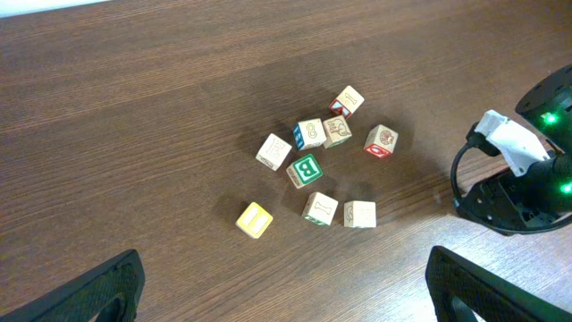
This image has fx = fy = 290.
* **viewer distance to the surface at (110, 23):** 15 in
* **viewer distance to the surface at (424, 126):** 17 in
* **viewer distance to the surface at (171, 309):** 12 in
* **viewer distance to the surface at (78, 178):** 13 in
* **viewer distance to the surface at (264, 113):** 15 in
